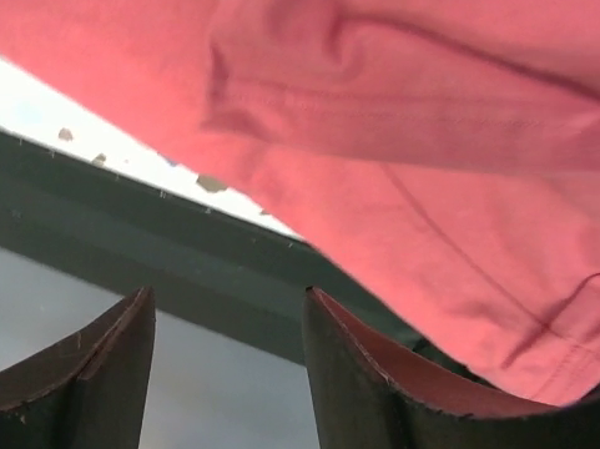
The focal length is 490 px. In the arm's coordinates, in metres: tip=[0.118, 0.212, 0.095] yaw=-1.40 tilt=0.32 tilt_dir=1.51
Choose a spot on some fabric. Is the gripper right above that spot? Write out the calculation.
Fabric: at (409, 95)
Where the gripper would land: (288, 152)
Gap right in the image ~ 0.041 m
Gap up in the image ~ 0.031 m
Image right, in the arm's axes = (cos(yaw), sin(yaw)) = (cos(-1.40), sin(-1.40)) = (0.170, -0.985)
Image up, in the arm's axes = (-sin(yaw), cos(yaw)) = (0.985, 0.170)
Move = gap right * image right + gap up * image up = 0.041 * (0.170, -0.985) + 0.031 * (0.985, 0.170) = (0.038, -0.035) m
Goal = tip + move = (0.118, 0.212) + (0.038, -0.035) = (0.156, 0.177) m
Length of the move = sqrt(0.038**2 + (-0.035)**2) = 0.052 m
Lined up (within 0.02 m)? 0.052 >= 0.02, so no
